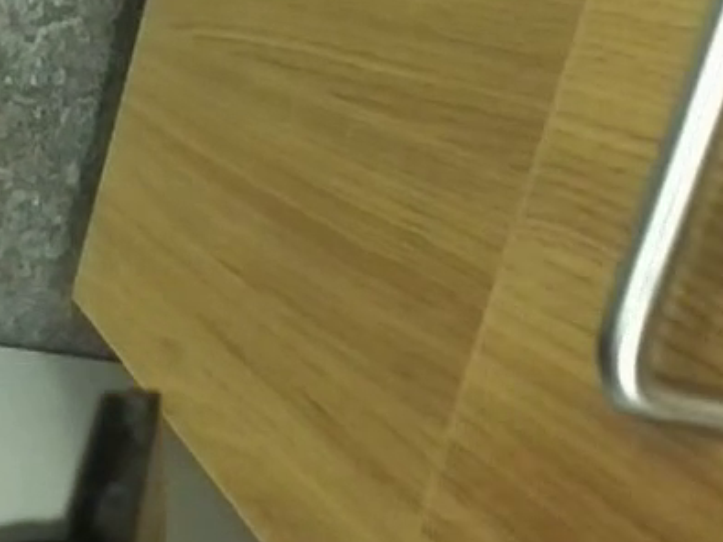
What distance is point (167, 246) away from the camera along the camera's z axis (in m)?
0.693

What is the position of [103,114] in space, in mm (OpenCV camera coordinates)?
(-180, -109, 921)

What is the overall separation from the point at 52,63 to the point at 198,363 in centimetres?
35.8

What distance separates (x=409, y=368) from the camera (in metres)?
0.462

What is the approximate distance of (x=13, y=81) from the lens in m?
0.894

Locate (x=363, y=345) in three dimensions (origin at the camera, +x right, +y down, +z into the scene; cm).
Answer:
(0.0, 2.7, 49.3)

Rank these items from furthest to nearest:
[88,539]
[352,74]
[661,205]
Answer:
[352,74]
[661,205]
[88,539]

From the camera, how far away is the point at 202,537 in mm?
692

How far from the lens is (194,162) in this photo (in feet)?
2.222

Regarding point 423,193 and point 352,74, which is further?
point 352,74

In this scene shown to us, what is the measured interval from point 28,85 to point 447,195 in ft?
1.692

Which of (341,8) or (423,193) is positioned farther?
(341,8)

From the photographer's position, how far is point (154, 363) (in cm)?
68.0

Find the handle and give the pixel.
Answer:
(718, 81)

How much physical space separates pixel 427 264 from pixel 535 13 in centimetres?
9.2

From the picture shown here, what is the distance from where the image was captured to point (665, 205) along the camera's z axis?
0.671 feet

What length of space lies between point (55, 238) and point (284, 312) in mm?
424

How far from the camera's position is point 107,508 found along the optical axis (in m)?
0.127
